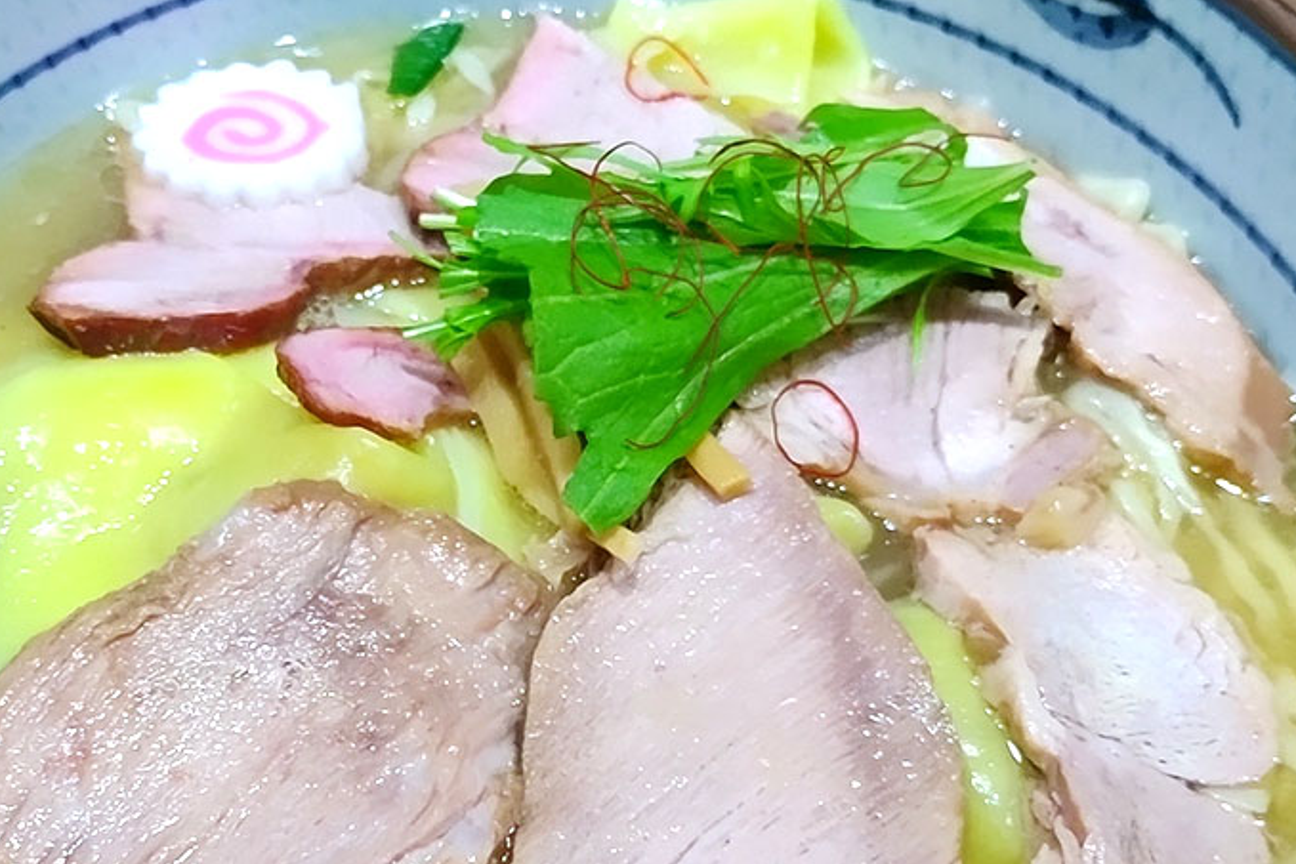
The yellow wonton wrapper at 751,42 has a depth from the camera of 363 millimeters.
